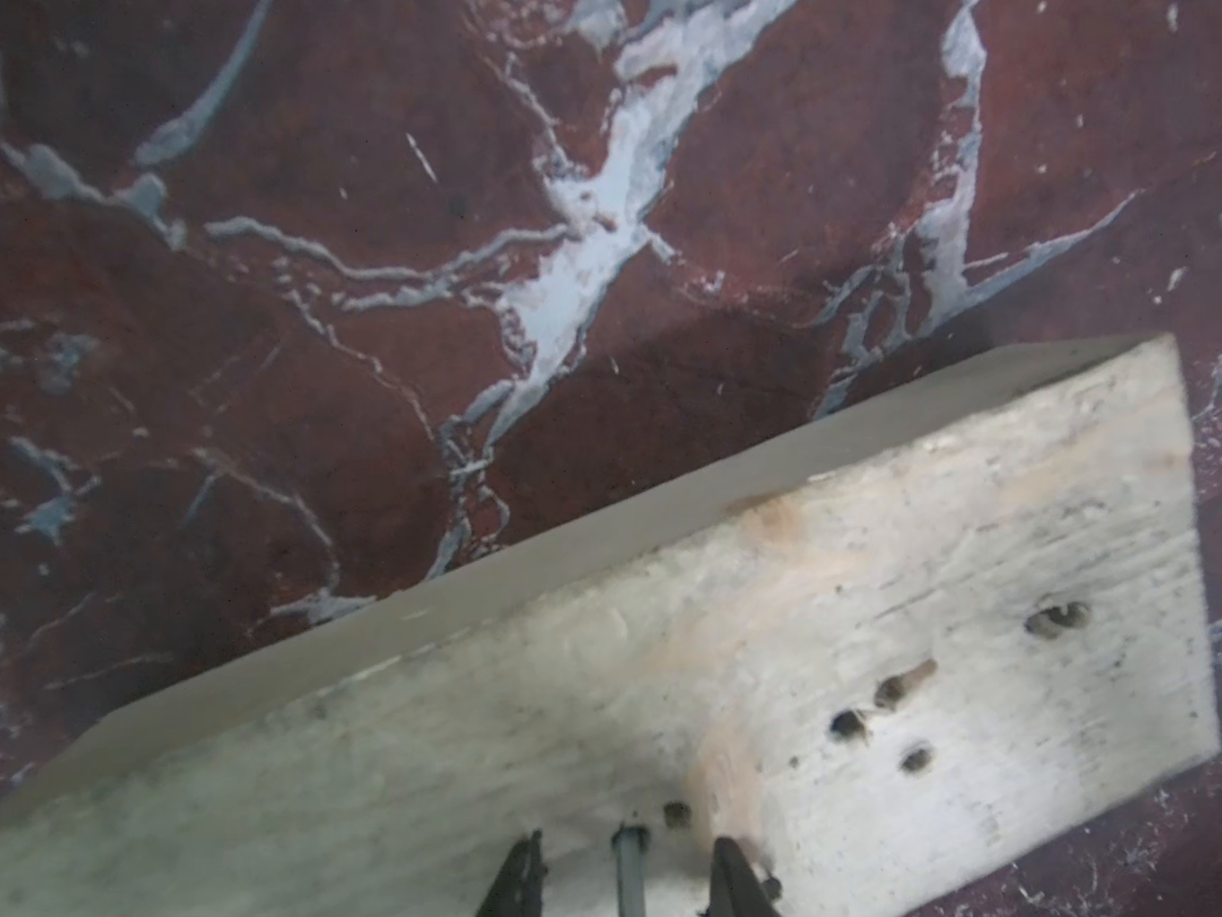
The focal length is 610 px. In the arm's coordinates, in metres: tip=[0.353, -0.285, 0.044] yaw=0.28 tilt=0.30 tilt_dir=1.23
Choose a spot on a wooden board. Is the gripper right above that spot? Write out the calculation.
Wooden board: pixel (275, 825)
Spot straight below the gripper: (624, 864)
Error right in the image ≈ -0.051 m
Error up in the image ≈ 0.011 m
Image right, in the arm's axes = (cos(yaw), sin(yaw)) = (cos(0.28), sin(0.28)) = (0.961, 0.276)
Image up, in the arm's axes = (-sin(yaw), cos(yaw)) = (-0.276, 0.961)
Move = error right * image right + error up * image up = -0.051 * (0.961, 0.276) + 0.011 * (-0.276, 0.961) = (-0.052, -0.004) m
Target = tip + move = (0.353, -0.285) + (-0.052, -0.004) = (0.301, -0.289) m
Distance to move = sqrt((-0.052)^2 + (-0.004)^2) = 0.052 m
Lined up (within 0.02 m)? 0.052 >= 0.02, so no
